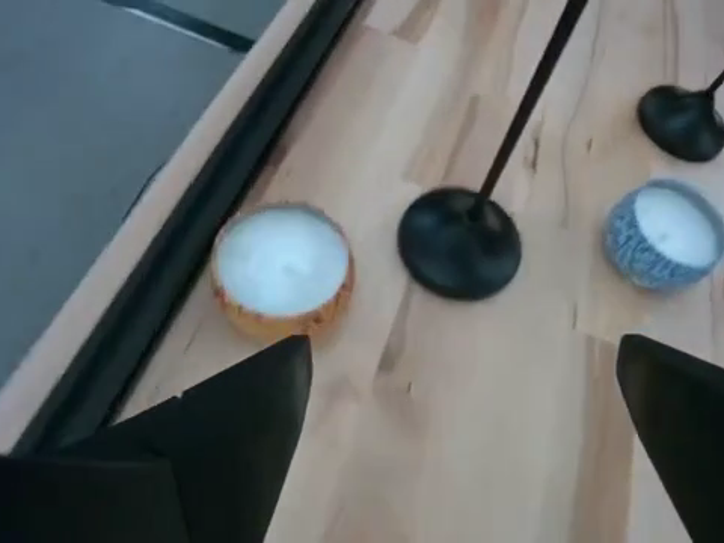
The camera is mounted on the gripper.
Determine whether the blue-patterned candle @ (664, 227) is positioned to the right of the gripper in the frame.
Yes
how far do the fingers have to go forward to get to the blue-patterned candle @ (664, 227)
Approx. 0.18 m
